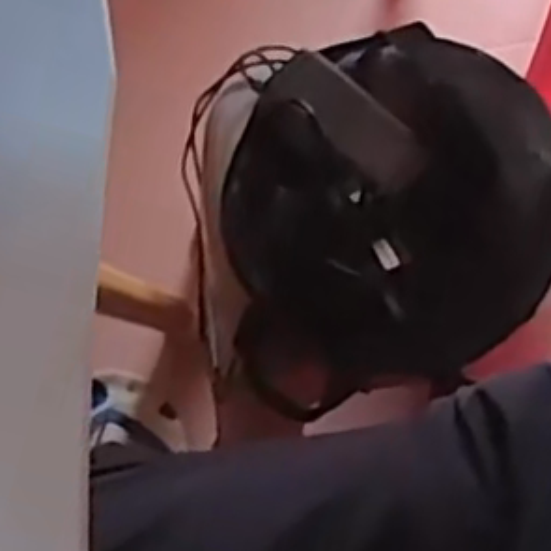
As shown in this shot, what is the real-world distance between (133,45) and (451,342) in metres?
1.095

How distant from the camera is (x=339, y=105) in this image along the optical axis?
2.568 ft

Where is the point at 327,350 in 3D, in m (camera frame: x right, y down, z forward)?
(0.038, 0.053, 0.771)

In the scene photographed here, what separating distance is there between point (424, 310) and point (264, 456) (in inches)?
10.12

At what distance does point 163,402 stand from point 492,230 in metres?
0.446

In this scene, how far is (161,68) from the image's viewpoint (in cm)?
173.8

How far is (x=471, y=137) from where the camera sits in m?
0.761

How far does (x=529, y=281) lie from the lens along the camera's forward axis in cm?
73.0

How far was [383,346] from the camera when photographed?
757 millimetres

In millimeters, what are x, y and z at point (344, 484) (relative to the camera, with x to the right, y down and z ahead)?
(29, 89, 460)

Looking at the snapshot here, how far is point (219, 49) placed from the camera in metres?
1.725

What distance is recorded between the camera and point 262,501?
47.1 centimetres

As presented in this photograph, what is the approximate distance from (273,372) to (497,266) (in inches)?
7.63

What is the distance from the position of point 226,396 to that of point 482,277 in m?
0.252

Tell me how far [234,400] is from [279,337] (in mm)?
121

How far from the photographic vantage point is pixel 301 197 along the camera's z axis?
0.731 m

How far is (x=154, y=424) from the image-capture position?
106.4cm

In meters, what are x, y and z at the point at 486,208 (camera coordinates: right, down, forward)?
(0.148, -0.047, 0.746)
